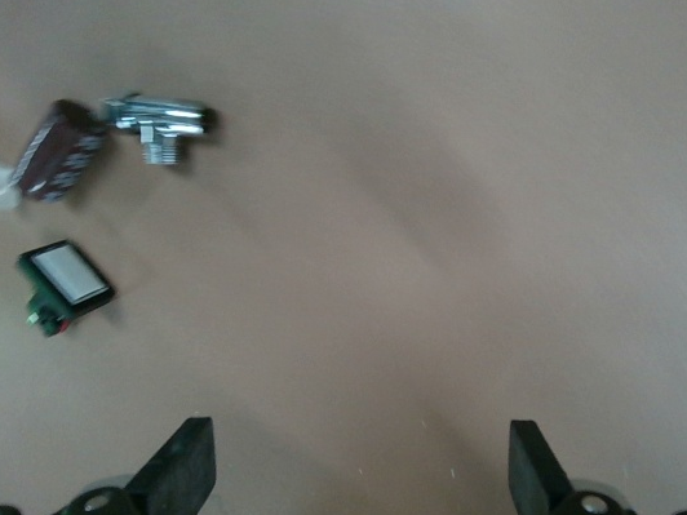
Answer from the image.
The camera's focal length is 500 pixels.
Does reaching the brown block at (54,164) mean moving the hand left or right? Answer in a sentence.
Relative to my fingers, the brown block at (54,164) is on my left.
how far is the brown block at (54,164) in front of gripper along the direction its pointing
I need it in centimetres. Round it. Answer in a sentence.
Moving straight along its axis, the tool tip reaches the level of the brown block at (54,164) after 14 centimetres.
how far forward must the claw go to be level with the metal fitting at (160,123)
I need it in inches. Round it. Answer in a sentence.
To be level with the metal fitting at (160,123), the gripper must still advance 5 inches.
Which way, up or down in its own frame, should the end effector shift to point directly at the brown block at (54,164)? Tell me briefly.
You'd move up.
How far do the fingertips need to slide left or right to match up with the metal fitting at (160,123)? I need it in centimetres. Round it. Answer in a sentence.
Taken left-right from the claw, the metal fitting at (160,123) is located 12 centimetres to the left.
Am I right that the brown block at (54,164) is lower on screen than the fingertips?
No.
